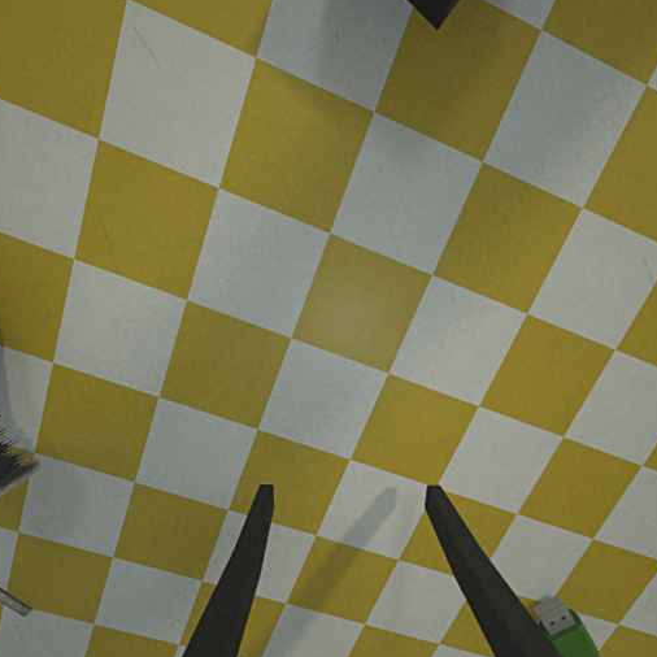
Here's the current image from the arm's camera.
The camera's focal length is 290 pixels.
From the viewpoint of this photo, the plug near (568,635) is 0.121 m away.
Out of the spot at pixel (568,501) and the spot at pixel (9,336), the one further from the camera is the spot at pixel (568,501).
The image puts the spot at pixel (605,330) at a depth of 0.107 m.
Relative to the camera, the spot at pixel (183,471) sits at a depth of 0.109 m.
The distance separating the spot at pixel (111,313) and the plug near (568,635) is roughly 0.224 m.
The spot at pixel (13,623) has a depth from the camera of 0.117 m.
